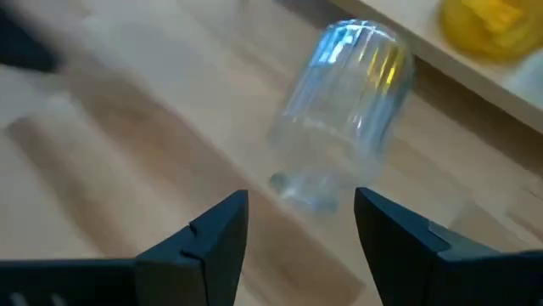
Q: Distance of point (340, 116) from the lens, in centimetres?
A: 12.4 centimeters.
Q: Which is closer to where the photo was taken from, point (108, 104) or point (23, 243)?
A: Point (23, 243).
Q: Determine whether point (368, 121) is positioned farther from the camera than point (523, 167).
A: No.
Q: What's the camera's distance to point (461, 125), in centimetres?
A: 18.6 centimeters.
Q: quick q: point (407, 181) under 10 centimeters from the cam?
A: No.
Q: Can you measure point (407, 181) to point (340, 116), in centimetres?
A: 7.7 centimeters.
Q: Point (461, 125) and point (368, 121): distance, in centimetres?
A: 10.4 centimeters.
